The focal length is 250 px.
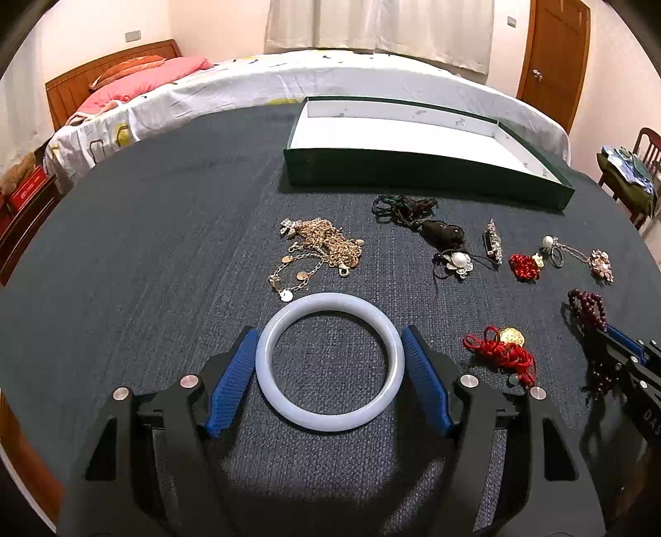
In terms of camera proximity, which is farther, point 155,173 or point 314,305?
point 155,173

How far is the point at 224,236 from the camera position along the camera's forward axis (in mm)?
169

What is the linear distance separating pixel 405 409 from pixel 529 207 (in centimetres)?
24.5

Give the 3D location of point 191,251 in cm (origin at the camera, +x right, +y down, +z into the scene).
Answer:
(-9.8, -1.1, 16.0)

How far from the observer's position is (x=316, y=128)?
30.1 centimetres

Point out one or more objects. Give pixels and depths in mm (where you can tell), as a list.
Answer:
- dark table cloth (145, 248): 164 mm
- white bangle (329, 419)
- pearl flower (459, 261): 148 mm

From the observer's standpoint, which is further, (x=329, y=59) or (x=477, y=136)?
(x=329, y=59)

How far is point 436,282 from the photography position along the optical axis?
0.145 metres

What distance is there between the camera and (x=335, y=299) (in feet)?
0.427

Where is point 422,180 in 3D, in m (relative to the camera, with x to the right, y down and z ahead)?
(0.079, -0.074, 0.200)

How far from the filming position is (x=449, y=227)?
0.515 ft

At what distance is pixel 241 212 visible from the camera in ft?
0.613

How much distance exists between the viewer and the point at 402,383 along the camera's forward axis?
0.108 meters

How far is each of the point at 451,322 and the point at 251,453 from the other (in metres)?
0.121

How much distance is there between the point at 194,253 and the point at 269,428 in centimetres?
12.5

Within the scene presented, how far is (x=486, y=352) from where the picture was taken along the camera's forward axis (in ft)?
0.349

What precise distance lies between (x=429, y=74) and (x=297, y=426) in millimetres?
666

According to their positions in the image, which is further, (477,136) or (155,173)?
(477,136)
